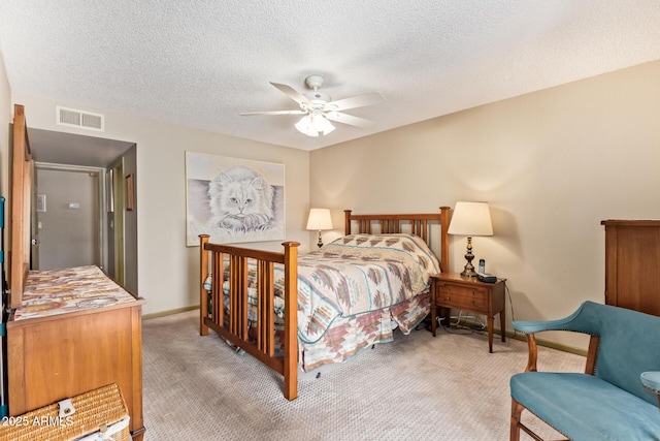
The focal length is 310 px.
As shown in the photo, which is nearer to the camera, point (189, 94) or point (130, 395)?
point (130, 395)

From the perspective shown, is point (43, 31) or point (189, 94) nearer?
point (43, 31)

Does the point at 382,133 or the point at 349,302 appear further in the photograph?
the point at 382,133

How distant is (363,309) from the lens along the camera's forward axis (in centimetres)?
258

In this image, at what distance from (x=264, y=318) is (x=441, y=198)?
2464 mm

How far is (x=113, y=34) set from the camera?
1992 mm

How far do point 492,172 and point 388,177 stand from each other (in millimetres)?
1330

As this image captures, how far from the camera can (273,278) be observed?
217 cm

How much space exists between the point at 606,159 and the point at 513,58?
1193mm

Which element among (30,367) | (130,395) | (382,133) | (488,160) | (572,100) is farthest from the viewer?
(382,133)

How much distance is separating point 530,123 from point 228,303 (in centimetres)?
328

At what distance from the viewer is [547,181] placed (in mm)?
2879

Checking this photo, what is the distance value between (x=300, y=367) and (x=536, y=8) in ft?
8.60

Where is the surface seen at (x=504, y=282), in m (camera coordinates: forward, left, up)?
(3.03, -1.69, -0.60)

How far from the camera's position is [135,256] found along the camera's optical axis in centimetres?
372

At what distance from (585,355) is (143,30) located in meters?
4.10

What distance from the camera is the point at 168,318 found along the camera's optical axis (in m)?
3.68

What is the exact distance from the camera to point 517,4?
171cm

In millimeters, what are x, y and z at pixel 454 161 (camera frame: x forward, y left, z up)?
(3525, -1400, 662)

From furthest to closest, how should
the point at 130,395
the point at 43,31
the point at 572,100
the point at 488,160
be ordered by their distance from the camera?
the point at 488,160, the point at 572,100, the point at 43,31, the point at 130,395

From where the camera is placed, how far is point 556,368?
7.93 ft

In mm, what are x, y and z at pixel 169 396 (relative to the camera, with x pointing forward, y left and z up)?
(2086, 1069, -1169)

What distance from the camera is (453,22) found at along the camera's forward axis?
1.87 metres
